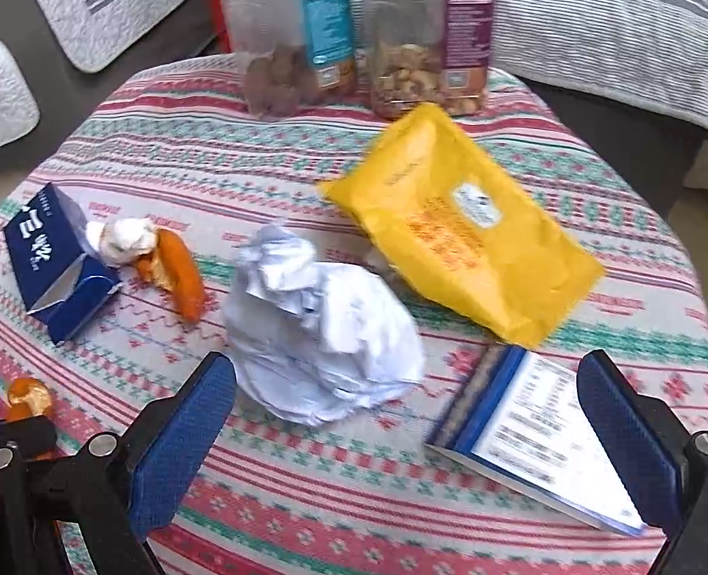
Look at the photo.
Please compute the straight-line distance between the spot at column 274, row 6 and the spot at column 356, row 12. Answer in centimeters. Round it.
6

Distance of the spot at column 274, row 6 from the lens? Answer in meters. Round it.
0.24

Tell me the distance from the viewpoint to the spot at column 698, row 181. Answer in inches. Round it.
20

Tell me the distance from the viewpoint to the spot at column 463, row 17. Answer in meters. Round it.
0.23

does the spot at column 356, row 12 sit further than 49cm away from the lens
Nope.

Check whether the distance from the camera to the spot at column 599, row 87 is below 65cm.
Yep.

